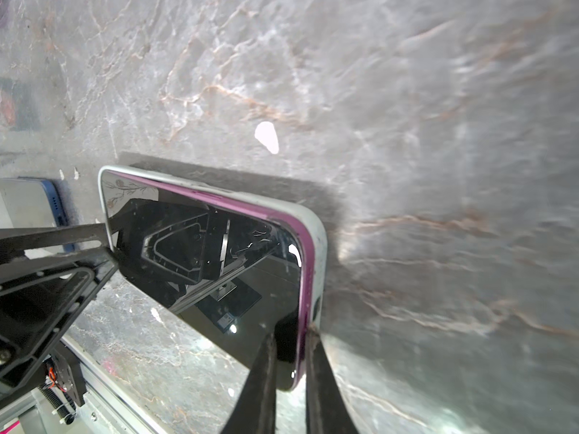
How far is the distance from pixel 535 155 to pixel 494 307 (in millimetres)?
41

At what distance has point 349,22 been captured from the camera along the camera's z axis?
0.237ft

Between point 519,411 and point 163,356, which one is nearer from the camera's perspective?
point 519,411

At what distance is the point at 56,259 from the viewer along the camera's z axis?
13.5cm

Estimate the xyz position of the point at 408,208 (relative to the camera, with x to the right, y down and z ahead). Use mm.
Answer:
(37, -3, 77)

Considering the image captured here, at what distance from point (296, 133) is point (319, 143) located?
0.40 inches

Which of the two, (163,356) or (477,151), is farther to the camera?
(163,356)

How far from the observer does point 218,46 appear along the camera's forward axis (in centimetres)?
9.8

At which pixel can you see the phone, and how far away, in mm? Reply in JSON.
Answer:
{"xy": [220, 263], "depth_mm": 100}

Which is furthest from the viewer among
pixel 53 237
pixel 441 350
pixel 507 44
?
pixel 53 237

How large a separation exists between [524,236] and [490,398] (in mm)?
51

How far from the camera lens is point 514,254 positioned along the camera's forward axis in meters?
0.066

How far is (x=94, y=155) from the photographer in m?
0.174

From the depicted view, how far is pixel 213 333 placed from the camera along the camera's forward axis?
0.114 metres

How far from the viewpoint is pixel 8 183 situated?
0.268m

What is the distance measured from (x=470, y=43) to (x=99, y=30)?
18.0cm

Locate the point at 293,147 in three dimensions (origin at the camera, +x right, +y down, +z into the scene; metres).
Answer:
(0.002, -0.025, 0.092)

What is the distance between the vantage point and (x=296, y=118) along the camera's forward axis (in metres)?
0.089
